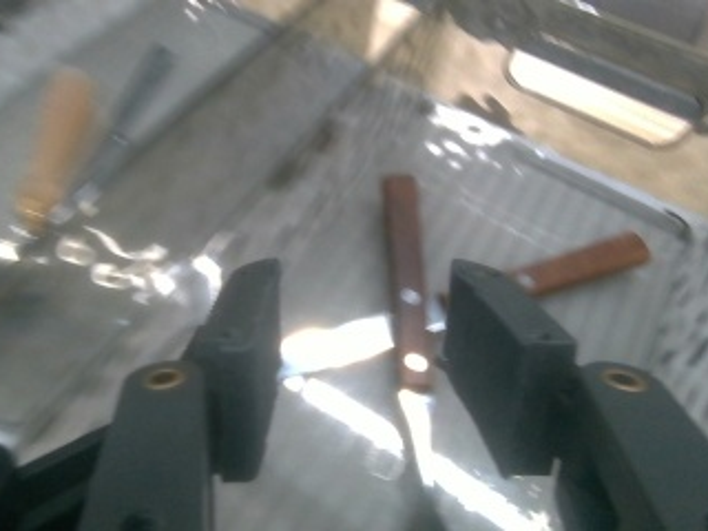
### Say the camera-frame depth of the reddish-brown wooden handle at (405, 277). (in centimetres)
20.5

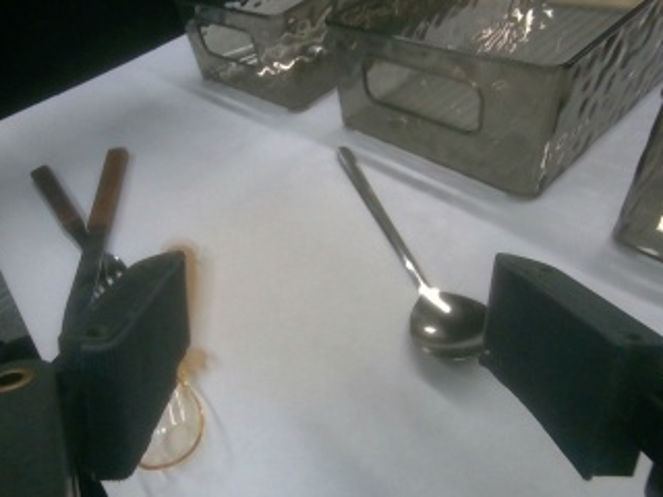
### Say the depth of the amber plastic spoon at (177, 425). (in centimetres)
19.0

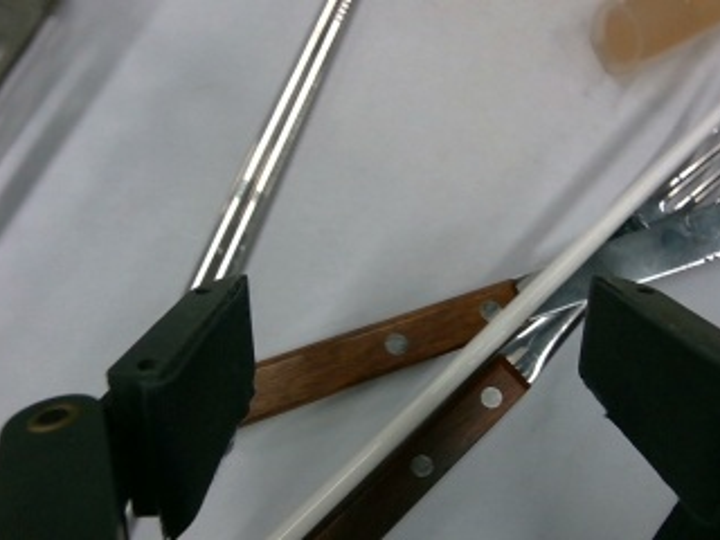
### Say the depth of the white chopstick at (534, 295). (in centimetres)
13.5

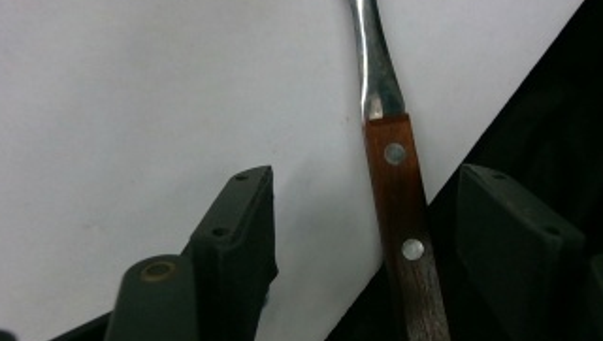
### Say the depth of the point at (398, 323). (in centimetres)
9.6

